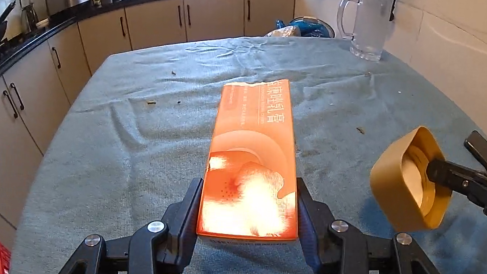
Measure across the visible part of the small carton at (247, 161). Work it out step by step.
Real size: about 4.5 cm
Edge pixels: (207, 163), (294, 160)
Apparent size = sqrt((294 - 207)^2 + (163 - 160)^2) = 87 px
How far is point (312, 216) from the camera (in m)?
0.083
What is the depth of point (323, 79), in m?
0.339
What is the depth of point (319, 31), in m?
0.826
